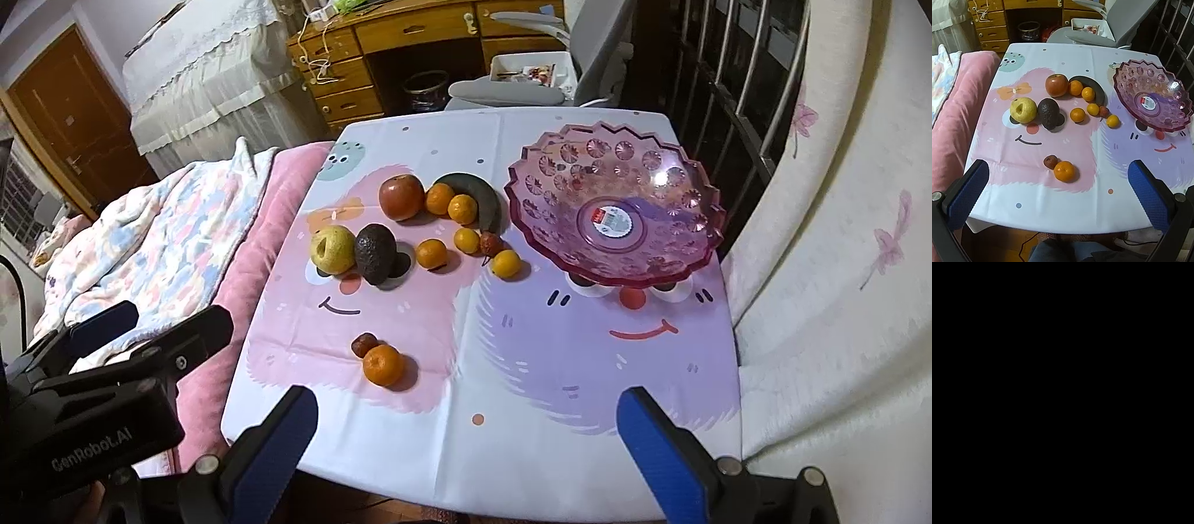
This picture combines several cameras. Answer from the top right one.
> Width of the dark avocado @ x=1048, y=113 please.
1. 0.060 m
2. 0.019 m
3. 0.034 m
1
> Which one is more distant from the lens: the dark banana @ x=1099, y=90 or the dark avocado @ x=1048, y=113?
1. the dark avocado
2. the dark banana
2
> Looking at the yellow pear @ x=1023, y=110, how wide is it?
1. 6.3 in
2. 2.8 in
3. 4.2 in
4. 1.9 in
2
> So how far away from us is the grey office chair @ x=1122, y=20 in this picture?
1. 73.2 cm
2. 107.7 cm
1
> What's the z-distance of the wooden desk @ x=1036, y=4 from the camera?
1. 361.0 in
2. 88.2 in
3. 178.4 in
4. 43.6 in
4
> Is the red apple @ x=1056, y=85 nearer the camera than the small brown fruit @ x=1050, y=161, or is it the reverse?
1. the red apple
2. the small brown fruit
2
